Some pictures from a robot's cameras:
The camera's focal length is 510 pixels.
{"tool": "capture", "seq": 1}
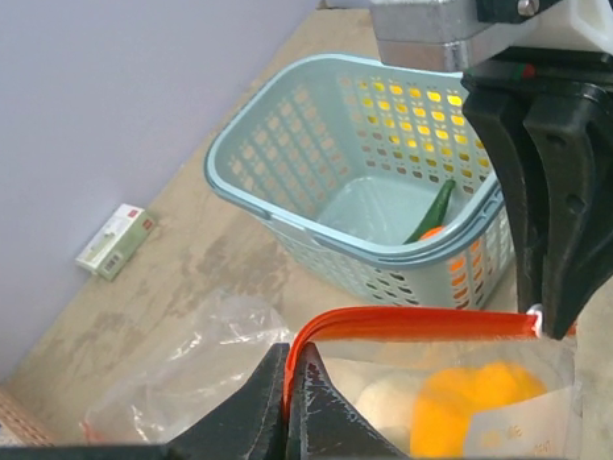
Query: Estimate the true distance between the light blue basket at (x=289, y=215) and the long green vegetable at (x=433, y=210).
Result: roughly 7.6 inches
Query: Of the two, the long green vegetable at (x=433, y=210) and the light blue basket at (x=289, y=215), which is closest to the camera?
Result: the light blue basket
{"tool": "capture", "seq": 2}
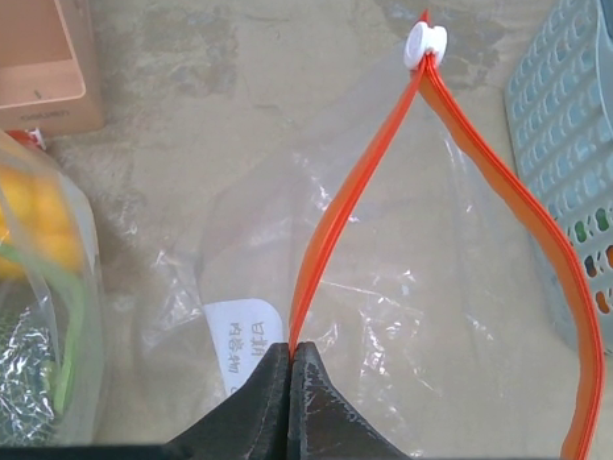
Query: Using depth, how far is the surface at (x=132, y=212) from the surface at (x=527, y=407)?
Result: roughly 12.1 inches
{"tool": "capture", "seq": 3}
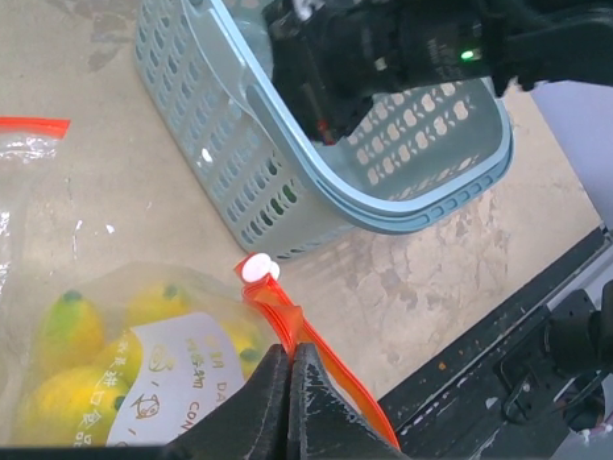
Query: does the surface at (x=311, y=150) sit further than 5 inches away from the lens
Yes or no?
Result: yes
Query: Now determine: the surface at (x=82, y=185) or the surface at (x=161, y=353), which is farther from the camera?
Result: the surface at (x=82, y=185)
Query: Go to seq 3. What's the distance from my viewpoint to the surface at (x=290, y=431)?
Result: roughly 3.3 inches
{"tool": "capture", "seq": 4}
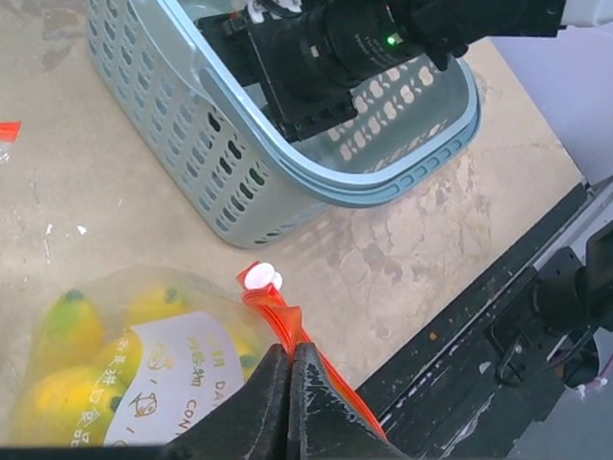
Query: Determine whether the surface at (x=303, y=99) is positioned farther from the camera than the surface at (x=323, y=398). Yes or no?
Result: yes
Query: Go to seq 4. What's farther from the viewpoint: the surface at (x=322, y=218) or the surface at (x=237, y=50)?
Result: the surface at (x=322, y=218)
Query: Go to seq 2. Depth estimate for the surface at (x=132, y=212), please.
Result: roughly 14.4 inches
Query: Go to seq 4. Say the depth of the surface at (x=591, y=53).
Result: roughly 27.3 inches
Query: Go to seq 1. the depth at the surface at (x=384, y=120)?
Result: roughly 22.1 inches
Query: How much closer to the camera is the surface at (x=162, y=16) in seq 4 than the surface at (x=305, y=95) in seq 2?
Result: 4.3 inches
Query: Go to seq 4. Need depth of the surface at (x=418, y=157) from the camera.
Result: roughly 12.7 inches
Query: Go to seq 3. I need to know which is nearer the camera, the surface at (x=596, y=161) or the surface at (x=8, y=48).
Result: the surface at (x=8, y=48)
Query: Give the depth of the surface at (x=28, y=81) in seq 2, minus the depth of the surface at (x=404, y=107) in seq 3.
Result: -2.5 inches
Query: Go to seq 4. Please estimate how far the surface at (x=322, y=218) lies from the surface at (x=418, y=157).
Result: roughly 7.2 inches
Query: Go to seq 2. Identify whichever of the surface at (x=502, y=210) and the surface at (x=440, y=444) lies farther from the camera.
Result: the surface at (x=502, y=210)
